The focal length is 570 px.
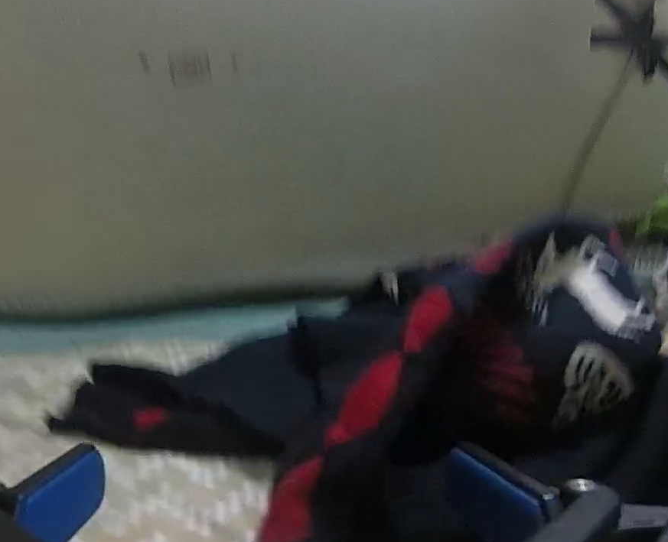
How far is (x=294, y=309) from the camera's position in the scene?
1.819ft

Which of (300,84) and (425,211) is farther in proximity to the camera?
(425,211)

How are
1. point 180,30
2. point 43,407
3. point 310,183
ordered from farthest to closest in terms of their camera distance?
1. point 310,183
2. point 180,30
3. point 43,407

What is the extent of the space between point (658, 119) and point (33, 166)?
2.471 ft

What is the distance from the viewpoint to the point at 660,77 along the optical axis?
0.65 meters

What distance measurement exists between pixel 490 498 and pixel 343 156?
0.48 metres

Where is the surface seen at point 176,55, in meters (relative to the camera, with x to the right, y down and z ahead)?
(-0.142, -0.204, 0.494)

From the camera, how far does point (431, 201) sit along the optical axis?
61.4cm

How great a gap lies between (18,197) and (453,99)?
452 mm

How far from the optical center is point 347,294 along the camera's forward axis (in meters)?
0.58

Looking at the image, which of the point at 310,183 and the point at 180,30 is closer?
the point at 180,30

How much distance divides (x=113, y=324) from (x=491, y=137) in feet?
1.46

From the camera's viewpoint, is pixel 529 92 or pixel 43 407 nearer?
pixel 43 407

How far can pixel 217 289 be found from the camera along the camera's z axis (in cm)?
57.5

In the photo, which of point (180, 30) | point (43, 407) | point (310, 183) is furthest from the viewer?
point (310, 183)

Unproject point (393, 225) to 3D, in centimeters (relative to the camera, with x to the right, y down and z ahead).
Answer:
(6.4, -4.9, 61.0)

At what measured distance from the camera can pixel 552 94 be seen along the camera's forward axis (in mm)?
613

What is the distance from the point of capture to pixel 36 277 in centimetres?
51.8

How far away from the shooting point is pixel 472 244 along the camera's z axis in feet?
2.12

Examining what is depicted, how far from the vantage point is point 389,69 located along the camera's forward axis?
0.55m

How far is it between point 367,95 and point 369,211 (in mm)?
121

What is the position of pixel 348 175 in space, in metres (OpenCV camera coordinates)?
(0.015, -0.097, 0.579)
